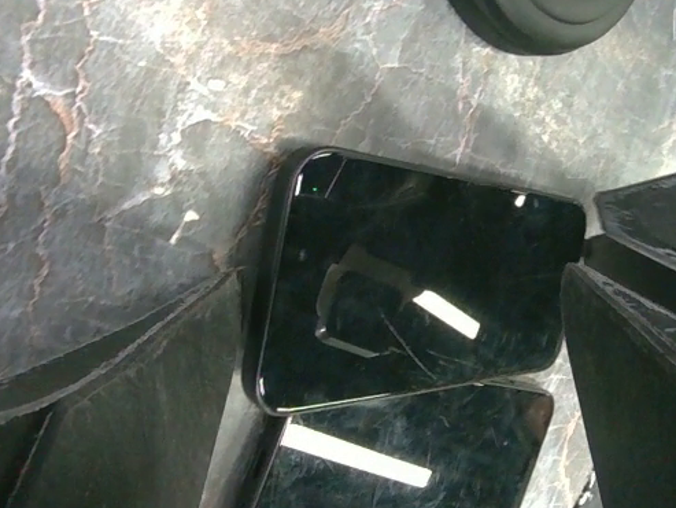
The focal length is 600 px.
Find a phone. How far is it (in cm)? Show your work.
Pixel: (407, 294)
Edges: (389, 394), (437, 173)
Apparent size = √((437 - 389)² + (394 - 173)²) = 226 px
True size ≈ 6.9 cm
Distance = focal length × true size / apparent size = 600 × 6.9 / 226 = 18.3 cm
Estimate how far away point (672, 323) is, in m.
0.103
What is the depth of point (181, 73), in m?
0.131
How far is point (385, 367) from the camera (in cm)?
17.8
